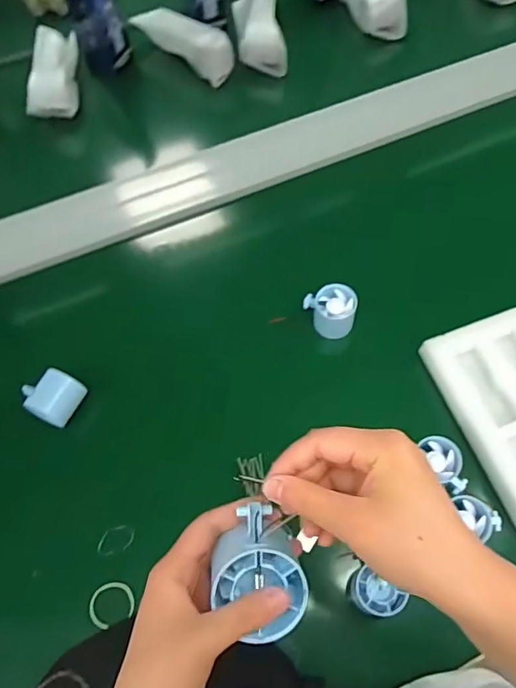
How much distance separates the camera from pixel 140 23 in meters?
1.026

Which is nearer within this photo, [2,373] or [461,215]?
[2,373]

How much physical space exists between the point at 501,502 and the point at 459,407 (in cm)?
12.2

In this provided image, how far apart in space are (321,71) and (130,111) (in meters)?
0.421

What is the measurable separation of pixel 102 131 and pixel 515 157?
83.0cm

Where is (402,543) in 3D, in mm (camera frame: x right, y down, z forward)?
(67, 93, 233)

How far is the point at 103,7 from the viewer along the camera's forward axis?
3.017 ft

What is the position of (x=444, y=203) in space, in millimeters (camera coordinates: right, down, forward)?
(372, -276, 1048)

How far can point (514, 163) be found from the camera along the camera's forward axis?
1.028 metres

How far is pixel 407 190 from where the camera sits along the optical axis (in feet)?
3.354

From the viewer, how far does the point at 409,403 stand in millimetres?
677

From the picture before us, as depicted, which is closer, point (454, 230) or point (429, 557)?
point (429, 557)

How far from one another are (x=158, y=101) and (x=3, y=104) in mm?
327

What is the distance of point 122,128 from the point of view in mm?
1159

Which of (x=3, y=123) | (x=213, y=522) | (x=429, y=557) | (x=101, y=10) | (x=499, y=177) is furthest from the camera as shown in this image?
(x=3, y=123)

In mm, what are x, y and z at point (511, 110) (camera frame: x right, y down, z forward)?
(474, -431, 984)

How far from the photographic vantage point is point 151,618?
280mm

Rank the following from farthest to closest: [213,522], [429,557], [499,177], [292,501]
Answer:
[499,177], [213,522], [292,501], [429,557]

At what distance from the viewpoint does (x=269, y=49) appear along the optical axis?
3.172 ft

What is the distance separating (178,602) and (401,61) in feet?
4.131

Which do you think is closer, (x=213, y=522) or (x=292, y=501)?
(x=292, y=501)

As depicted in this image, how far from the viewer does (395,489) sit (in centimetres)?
24.3

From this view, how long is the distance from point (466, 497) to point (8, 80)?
1.209 m
